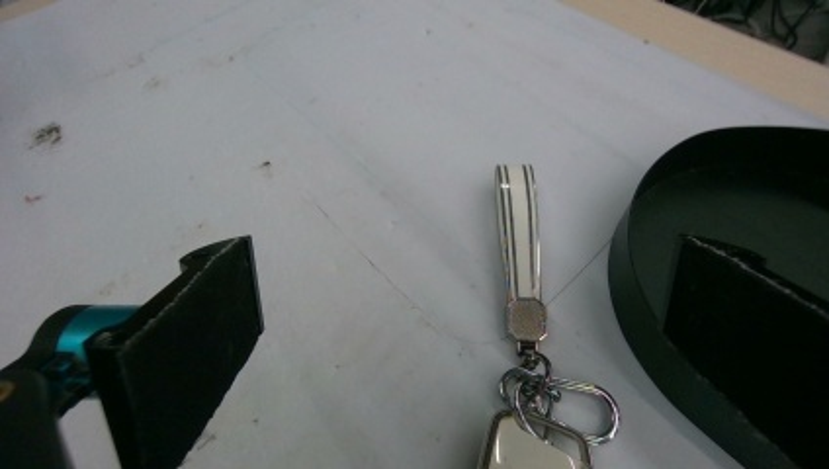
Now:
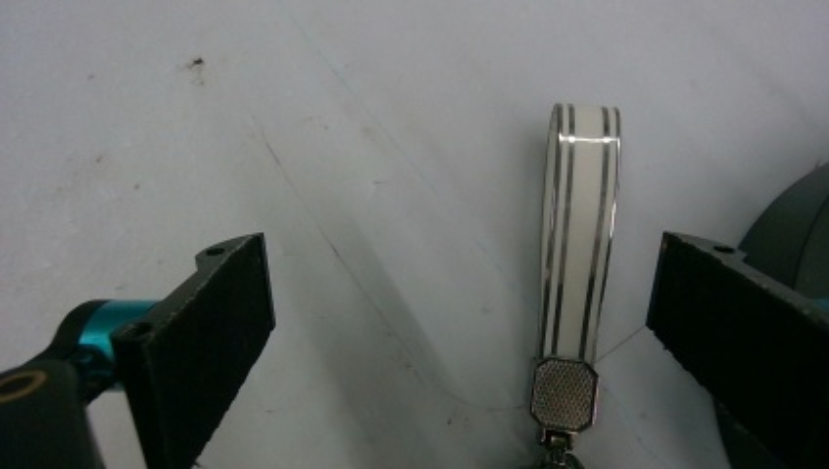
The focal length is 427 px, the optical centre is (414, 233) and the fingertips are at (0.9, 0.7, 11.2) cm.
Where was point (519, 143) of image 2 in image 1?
[478, 192]
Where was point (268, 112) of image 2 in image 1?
[317, 188]
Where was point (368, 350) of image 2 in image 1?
[400, 318]
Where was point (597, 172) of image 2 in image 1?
[525, 199]
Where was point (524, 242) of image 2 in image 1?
[490, 245]
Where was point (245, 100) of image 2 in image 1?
[301, 183]
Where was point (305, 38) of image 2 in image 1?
[338, 146]
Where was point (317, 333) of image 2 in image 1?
[365, 312]
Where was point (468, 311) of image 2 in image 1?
[462, 288]
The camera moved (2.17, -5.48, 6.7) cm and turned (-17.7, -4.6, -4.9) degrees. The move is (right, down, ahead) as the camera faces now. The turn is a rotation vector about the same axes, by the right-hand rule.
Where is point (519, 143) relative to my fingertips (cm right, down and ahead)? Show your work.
Match in image 1: (478, 192)
Lens distortion: small
Corrected for the turn = (478, 192) rotated by (17.7, 4.6, 4.9) degrees = (530, 56)
Shift in y = 56 − 143 = -87 px
Pixels from centre = 56 − 233 = -177 px
Depth = (focal length × move down − pixels from centre × move ahead) ÷ shift = (427 × (-5.48) − (-177) × 6.7) ÷ (-87) = (-2339.96 − (-1185.9)) ÷ (-87) = -1154.06 ÷ (-87) = 13.3 cm
Right of the camera = (x − centre x) × depth ÷ focal length = (519 − 414) × 13.3 ÷ 427 = 3.3 cm
Down from the camera = (y − centre y) × depth ÷ focal length = (143 − 233) × 13.3 ÷ 427 = -2.8 cm
From the fingertips = (right, down, depth) − fingertips = (3.3, -2.8, 13.3) − (0.9, 0.7, 11.2) = (2.4, -3.5, 2.1) cm
Between the fingers? no
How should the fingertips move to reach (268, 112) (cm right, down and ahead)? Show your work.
Match in image 1: (317, 188)
Lens distortion: small
Corrected for the turn = (317, 188) rotated by (17.7, 4.6, 4.9) degrees = (356, 40)
Shift in x = 356 − 268 = 88 px
Pixels from centre = 356 − 414 = -58 px
Depth = (focal length × move right − pixels from centre × move ahead) ÷ shift = (427 × 2.17 − (-58) × 6.7) ÷ 88 = (926.59 − (-388.6)) ÷ 88 = 1315.19 ÷ 88 = 14.9 cm
Right of the camera = (x − centre x) × depth ÷ focal length = (268 − 414) × 14.9 ÷ 427 = -5.1 cm
Down from the camera = (y − centre y) × depth ÷ focal length = (112 − 233) × 14.9 ÷ 427 = -4.2 cm
From the fingertips = (right, down, depth) − fingertips = (-5.1, -4.2, 14.9) − (0.9, 0.7, 11.2) = (-6.0, -4.9, 3.7) cm
Between the fingers? no
